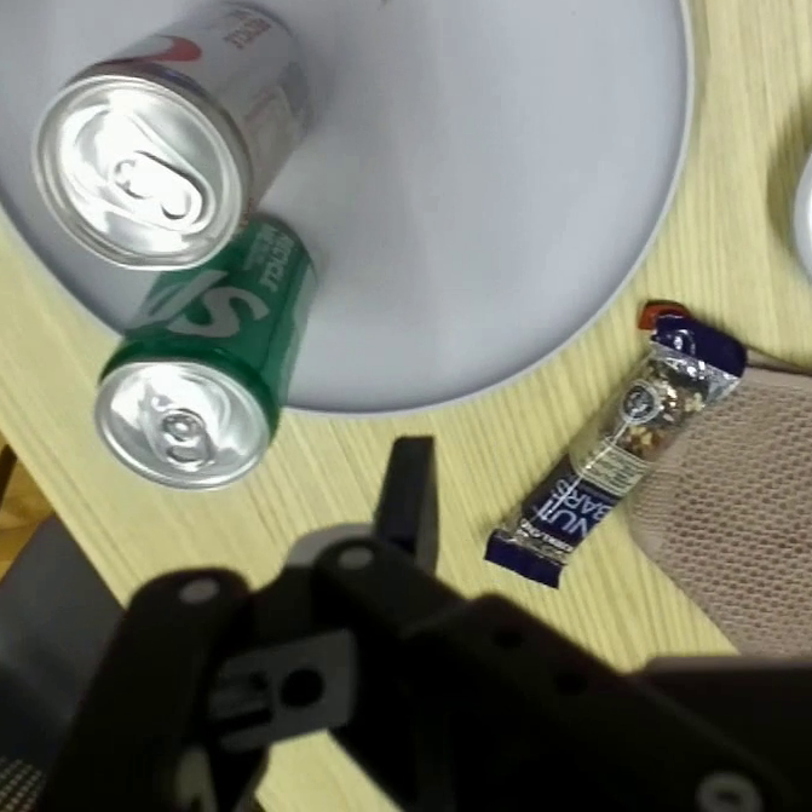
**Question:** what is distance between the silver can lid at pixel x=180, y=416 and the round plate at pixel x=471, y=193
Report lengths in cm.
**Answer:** 14

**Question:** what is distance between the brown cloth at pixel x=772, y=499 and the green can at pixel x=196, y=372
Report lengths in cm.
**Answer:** 27

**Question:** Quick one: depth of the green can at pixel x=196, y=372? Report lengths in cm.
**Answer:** 27

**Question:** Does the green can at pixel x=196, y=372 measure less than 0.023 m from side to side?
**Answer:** no

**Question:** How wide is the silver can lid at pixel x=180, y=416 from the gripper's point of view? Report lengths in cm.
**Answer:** 5

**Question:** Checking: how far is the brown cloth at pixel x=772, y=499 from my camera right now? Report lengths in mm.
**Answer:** 413

